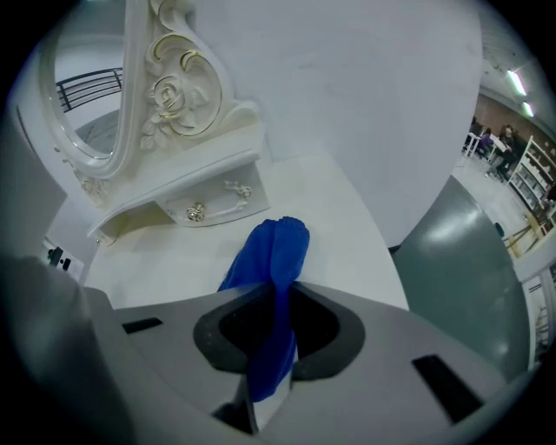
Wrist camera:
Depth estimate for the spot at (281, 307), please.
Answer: roughly 8.0 centimeters
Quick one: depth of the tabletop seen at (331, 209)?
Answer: roughly 16.7 centimeters
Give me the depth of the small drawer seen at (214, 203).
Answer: roughly 15.6 centimeters
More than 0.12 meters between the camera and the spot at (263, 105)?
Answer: yes
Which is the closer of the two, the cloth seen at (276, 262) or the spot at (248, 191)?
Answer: the cloth seen at (276, 262)
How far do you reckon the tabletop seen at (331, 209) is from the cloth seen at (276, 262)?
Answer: roughly 11.0 centimeters
